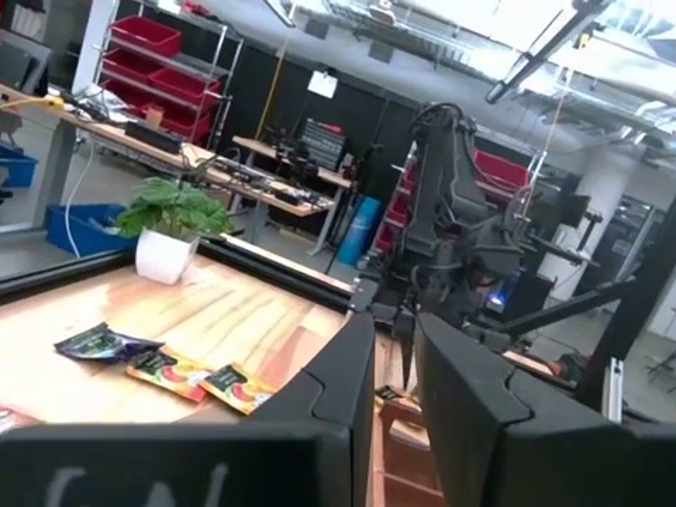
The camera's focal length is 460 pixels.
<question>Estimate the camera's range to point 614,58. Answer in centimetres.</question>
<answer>~375.6 cm</answer>
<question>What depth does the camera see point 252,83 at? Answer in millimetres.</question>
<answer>~4787 mm</answer>
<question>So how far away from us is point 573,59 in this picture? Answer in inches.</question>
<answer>~153.2 in</answer>
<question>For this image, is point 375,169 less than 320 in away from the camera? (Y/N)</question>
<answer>Y</answer>
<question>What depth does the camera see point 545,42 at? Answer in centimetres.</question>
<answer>~357.2 cm</answer>
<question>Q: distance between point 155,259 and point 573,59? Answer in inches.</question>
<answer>~171.3 in</answer>
